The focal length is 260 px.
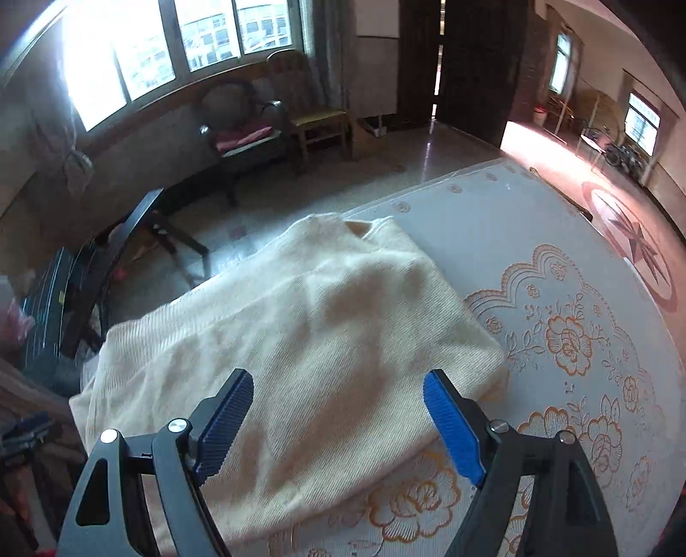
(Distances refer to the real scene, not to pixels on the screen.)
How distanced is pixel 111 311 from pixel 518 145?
14.302 ft

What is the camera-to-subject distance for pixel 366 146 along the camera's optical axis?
2.00 metres

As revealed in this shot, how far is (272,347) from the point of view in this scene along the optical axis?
0.24m

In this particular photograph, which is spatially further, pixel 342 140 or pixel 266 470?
pixel 342 140

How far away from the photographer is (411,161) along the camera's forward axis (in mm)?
1916

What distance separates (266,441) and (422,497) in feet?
0.50

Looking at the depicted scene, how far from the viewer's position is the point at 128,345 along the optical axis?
0.25m

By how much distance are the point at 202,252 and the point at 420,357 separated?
160.3cm

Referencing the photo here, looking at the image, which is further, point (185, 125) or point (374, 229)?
point (185, 125)

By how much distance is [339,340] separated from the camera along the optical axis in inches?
9.34

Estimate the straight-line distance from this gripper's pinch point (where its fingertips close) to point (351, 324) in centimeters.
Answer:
11.8

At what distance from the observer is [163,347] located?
24.8cm

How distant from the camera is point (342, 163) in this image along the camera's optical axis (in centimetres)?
192.9

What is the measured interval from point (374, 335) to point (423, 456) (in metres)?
0.13

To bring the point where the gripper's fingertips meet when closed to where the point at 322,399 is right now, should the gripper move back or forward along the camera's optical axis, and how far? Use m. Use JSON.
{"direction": "forward", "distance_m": 0.085}

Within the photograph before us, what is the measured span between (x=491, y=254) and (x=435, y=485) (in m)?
0.30

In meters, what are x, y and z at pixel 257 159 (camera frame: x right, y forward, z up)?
(-0.541, 1.562, 0.952)

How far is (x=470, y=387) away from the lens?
0.21m

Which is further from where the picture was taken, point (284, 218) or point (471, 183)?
point (284, 218)

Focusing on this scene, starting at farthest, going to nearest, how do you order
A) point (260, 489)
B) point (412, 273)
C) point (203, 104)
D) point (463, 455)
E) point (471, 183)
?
point (203, 104) → point (471, 183) → point (412, 273) → point (260, 489) → point (463, 455)

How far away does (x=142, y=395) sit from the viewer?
220 mm

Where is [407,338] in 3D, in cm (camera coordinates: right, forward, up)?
(6.7, 24.4, -3.7)

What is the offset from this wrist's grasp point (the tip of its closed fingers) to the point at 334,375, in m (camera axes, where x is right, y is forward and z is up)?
(-0.004, 0.093, -0.030)

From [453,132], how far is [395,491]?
320.4 centimetres

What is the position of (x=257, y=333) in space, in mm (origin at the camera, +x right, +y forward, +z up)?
(-77, 245, -33)

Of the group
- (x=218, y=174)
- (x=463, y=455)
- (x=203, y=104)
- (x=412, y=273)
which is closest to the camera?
(x=463, y=455)

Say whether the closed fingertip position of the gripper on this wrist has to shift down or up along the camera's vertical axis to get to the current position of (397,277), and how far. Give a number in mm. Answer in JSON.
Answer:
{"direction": "up", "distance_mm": 59}
